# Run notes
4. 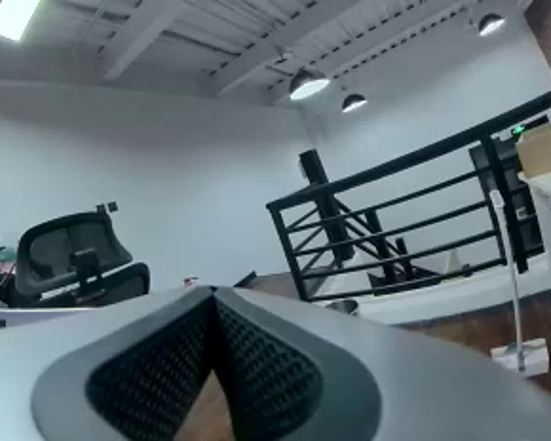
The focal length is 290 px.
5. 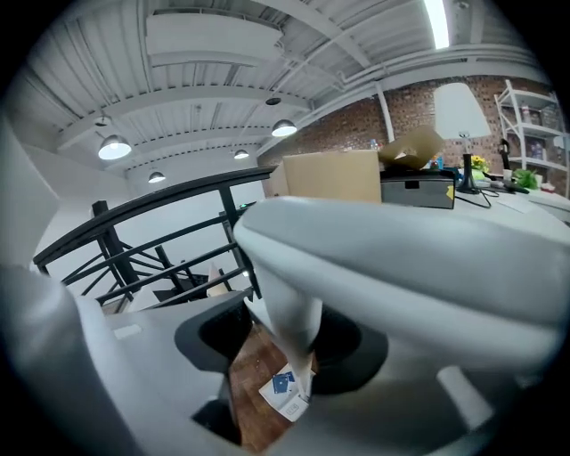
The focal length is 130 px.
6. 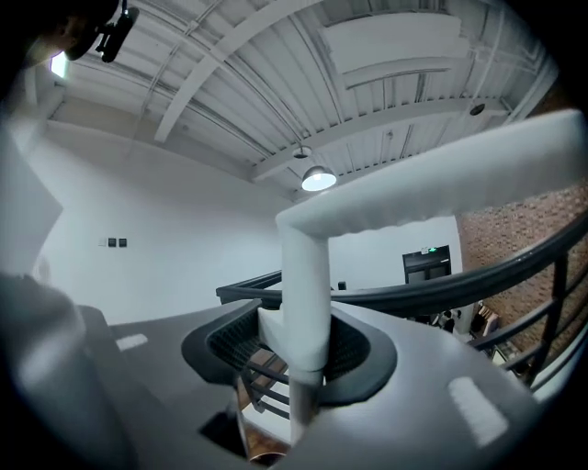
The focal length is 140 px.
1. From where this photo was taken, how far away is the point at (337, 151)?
~2.62 m
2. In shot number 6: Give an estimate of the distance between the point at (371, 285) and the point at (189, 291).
~5.42 m
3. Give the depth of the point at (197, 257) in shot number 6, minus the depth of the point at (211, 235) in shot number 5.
-3.66 m
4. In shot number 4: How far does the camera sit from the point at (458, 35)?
~4.90 m
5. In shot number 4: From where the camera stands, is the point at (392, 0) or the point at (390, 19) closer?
the point at (392, 0)
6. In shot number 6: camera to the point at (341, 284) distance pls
~2.78 m
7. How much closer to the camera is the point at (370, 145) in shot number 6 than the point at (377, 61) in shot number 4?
3.35 m
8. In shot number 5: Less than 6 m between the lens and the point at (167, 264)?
yes
